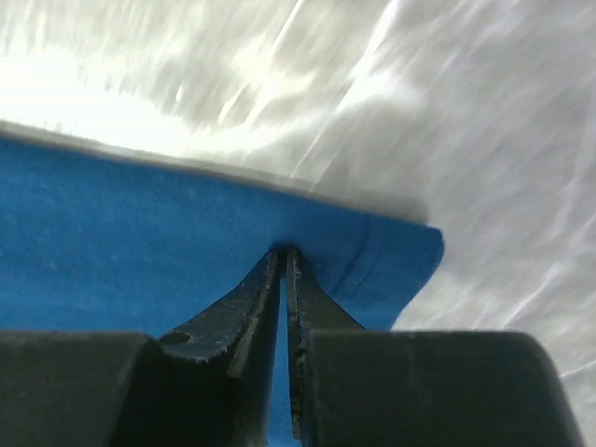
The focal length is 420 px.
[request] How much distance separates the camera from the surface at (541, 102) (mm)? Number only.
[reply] 122
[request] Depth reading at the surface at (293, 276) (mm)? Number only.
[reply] 118
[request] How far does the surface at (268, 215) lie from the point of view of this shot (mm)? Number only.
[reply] 141
